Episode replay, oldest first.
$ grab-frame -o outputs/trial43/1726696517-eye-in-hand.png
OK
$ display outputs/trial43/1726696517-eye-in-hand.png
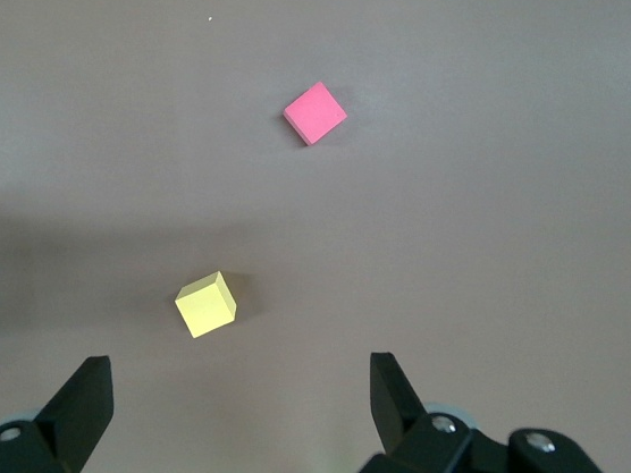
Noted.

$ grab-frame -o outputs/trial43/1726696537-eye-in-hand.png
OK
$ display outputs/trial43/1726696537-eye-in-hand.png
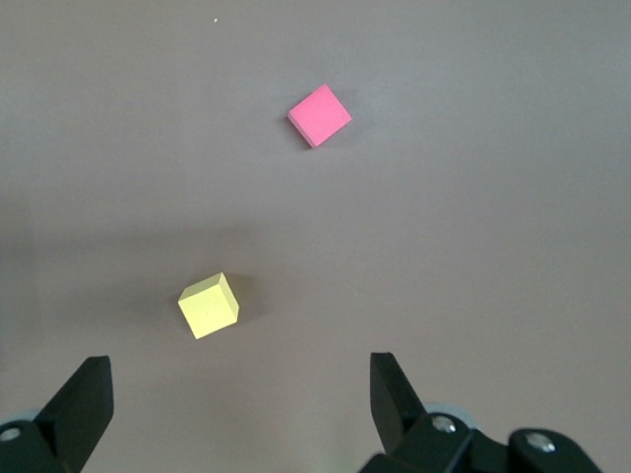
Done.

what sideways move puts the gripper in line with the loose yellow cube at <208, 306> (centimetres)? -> 7.0cm to the left
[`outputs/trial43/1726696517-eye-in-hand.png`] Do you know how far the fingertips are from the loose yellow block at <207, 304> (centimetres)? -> 44.8cm
